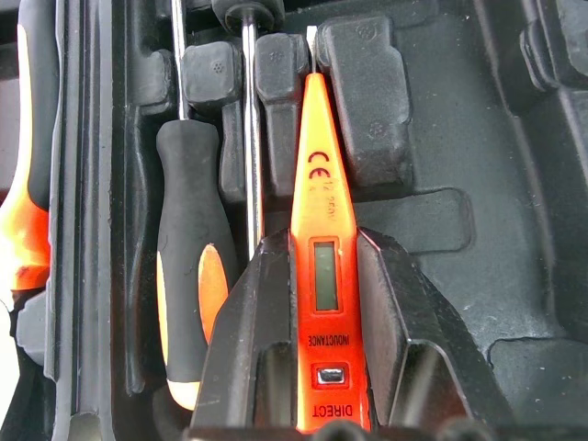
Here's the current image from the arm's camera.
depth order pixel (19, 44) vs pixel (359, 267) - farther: Pixel (19, 44).
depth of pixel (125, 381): 9.6 cm.
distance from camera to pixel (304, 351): 8.4 cm.
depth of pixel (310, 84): 10.3 cm.
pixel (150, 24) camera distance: 11.9 cm.
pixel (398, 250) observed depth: 8.4 cm.
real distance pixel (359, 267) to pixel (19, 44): 12.7 cm.
